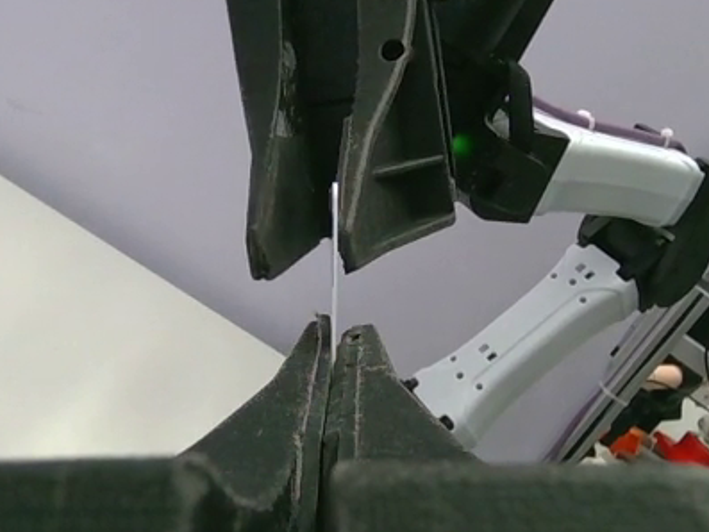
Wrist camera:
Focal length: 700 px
* **estimated depth of the point at (286, 213):** 0.219 m
* **depth reading for the point at (306, 379):** 0.108 m
* **extra depth of the point at (527, 166) over the point at (254, 77):** 0.132 m
* **the point at (91, 213) camera distance:** 0.850 m
* **proximity winner the point at (283, 218) vs the point at (590, 118):** the point at (283, 218)
* **estimated 3D distance, the point at (91, 213) to the point at (283, 218):** 0.702 m
